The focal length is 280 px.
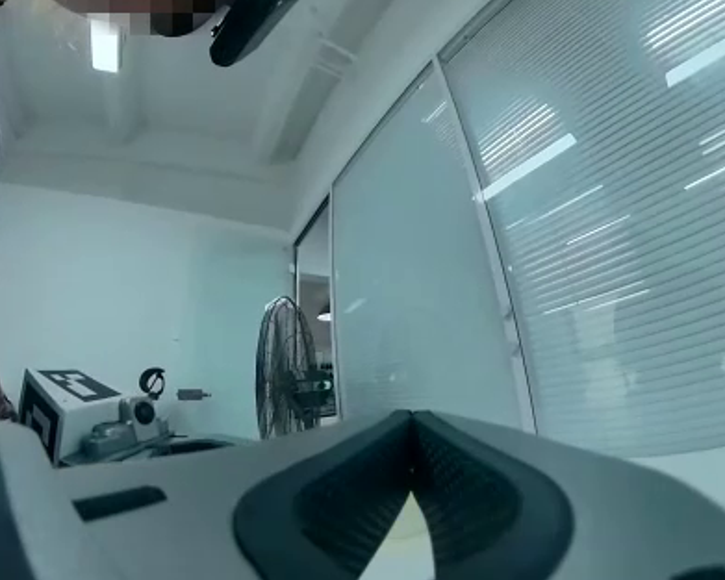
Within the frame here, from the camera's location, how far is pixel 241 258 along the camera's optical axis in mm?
2390

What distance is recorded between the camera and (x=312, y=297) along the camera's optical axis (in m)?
2.471

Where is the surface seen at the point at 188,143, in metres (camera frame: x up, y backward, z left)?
(1.457, -2.509, 1.839)

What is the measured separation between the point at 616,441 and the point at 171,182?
10.865ft

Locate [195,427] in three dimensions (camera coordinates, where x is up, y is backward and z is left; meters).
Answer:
(-0.992, -1.848, 1.238)

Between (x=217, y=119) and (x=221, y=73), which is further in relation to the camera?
(x=217, y=119)

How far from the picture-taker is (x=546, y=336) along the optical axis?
22.38 inches

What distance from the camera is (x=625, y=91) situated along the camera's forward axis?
374 mm

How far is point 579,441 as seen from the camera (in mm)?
463

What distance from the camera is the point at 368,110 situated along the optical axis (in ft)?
4.917

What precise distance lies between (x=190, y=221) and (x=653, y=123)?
289.5 cm

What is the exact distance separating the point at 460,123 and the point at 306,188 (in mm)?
1758

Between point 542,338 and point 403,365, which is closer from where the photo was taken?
point 542,338

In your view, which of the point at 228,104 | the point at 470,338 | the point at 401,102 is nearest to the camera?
the point at 470,338

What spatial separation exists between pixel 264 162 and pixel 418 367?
2792 mm

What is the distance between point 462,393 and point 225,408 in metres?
1.881

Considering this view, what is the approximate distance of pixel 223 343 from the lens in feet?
6.948

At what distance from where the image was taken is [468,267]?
2.621 ft

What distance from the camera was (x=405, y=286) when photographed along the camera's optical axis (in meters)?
1.077

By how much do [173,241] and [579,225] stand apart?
2679 millimetres

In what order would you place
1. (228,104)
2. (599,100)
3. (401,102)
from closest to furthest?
(599,100) < (401,102) < (228,104)

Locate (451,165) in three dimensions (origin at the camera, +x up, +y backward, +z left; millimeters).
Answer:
(441, -893, -305)

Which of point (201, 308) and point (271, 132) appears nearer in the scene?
point (201, 308)
